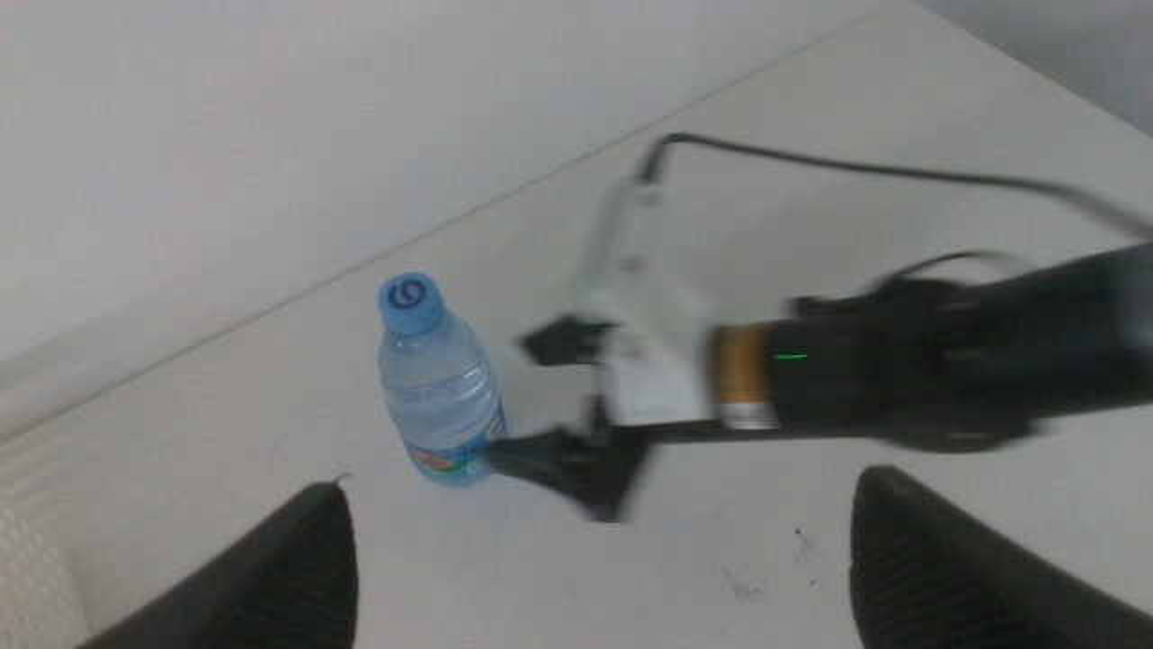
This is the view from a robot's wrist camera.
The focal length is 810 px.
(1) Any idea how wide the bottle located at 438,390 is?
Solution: 6.0 centimeters
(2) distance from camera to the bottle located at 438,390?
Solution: 43.4 centimeters
